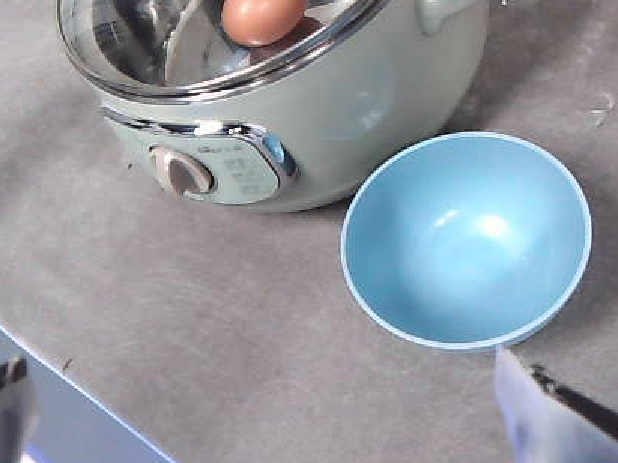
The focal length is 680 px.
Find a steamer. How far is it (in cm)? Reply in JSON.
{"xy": [366, 111], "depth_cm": 35.2}
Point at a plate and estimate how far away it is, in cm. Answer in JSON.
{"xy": [531, 187], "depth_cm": 34.4}
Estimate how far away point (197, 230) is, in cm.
46.7
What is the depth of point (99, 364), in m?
0.448
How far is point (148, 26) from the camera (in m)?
0.453
